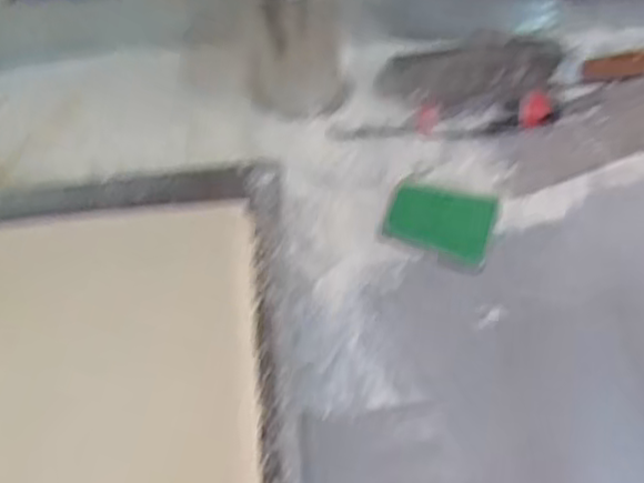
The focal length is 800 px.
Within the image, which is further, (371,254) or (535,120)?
(535,120)

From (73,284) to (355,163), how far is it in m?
0.28

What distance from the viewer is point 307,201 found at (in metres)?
0.72

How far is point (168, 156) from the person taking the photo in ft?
2.43

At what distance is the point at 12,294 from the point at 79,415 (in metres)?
0.10

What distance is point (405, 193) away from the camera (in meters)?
0.73

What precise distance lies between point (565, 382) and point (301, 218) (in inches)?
10.47

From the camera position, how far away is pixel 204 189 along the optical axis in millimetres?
683

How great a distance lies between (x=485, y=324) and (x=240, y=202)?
8.90 inches

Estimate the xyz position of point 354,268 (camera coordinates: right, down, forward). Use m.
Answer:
(0.029, 0.023, 0.687)

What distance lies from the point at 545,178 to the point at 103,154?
1.342 feet

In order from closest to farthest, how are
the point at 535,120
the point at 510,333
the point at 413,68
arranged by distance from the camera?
1. the point at 510,333
2. the point at 535,120
3. the point at 413,68

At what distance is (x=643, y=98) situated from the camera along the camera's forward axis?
2.607 feet

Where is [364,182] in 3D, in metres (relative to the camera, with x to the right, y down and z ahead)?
(0.041, -0.056, 0.762)

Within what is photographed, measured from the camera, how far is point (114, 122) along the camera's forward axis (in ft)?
2.51

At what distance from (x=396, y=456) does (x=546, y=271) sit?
0.686 ft

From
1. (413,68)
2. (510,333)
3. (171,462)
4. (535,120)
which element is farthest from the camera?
(413,68)

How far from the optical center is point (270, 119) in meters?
0.78

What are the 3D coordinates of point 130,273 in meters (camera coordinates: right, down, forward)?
(-0.138, 0.023, 0.612)

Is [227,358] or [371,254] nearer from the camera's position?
[227,358]

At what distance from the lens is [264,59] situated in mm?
752

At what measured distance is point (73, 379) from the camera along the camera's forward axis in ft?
1.91
